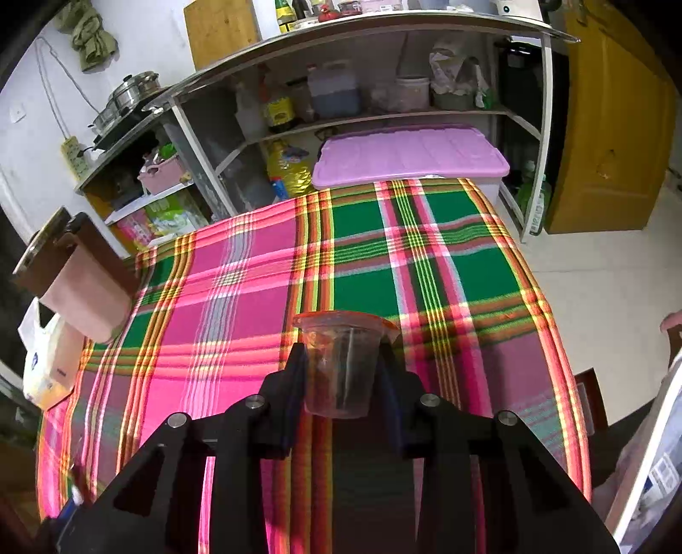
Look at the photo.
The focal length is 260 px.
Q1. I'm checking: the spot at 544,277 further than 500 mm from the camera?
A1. yes

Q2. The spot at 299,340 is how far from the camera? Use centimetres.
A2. 14.4 cm

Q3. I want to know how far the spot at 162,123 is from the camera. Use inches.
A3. 20.5 in

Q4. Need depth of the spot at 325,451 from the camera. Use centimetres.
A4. 10.5 cm

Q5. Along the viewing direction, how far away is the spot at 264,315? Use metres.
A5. 0.163 m

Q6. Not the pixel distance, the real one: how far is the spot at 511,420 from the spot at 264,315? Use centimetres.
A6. 14.6 cm

